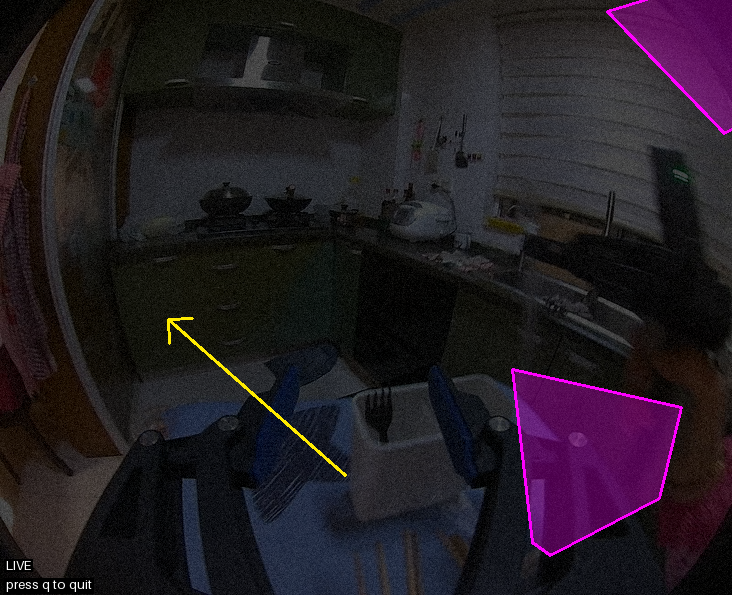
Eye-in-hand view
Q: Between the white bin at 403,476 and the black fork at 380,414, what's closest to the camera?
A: the white bin
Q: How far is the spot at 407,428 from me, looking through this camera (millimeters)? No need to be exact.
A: about 253 mm
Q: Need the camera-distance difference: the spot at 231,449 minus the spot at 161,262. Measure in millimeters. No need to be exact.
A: about -1045 mm
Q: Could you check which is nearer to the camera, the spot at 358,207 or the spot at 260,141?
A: the spot at 260,141
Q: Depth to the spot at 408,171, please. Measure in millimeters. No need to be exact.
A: about 1787 mm
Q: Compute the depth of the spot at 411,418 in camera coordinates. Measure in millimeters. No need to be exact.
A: about 251 mm
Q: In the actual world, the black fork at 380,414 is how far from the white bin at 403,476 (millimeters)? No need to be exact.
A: about 60 mm
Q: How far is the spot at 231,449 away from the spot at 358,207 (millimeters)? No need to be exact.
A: about 2184 mm
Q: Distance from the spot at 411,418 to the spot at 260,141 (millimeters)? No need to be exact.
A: about 1977 mm
